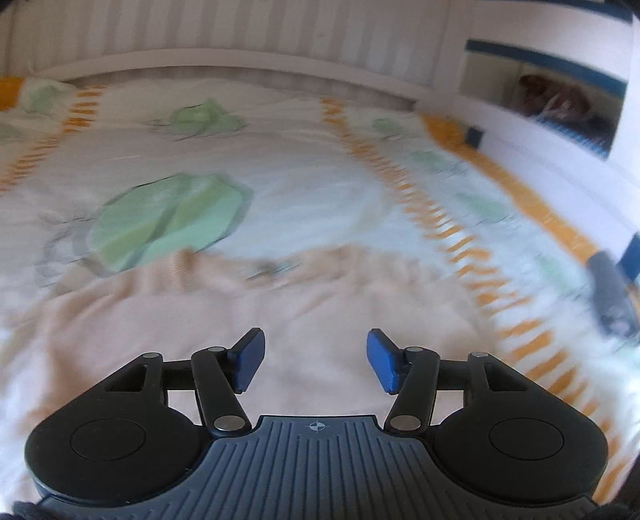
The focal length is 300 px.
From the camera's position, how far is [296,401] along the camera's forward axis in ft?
0.591

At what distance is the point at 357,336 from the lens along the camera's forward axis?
0.766ft

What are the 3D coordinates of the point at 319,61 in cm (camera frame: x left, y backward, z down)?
(-1.3, -90.4, -75.1)

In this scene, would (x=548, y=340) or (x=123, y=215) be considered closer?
(x=548, y=340)

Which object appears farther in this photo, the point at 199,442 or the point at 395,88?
the point at 395,88

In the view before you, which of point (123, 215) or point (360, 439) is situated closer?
point (360, 439)

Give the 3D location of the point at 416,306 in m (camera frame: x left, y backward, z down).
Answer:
(-0.096, -0.274, 0.038)

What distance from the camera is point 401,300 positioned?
277 mm

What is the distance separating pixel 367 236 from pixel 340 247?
61 millimetres

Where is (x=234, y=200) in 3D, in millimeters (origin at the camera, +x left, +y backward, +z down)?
(110, -382, -89)

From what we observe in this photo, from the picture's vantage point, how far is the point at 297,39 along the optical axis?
0.856 meters

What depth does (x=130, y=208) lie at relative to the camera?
0.349 meters

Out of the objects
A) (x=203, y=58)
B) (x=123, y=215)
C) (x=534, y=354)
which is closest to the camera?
(x=534, y=354)

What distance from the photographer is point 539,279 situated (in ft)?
1.210

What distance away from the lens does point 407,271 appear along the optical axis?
0.320 m

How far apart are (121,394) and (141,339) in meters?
0.155

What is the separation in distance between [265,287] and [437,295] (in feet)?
0.576

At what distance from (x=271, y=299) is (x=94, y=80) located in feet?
3.547

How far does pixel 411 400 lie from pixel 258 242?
0.879ft

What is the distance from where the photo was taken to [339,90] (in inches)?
40.20

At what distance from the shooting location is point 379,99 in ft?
3.544

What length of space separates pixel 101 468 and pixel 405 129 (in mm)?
1141

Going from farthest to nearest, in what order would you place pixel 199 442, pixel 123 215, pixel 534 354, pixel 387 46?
pixel 387 46 > pixel 123 215 > pixel 534 354 > pixel 199 442
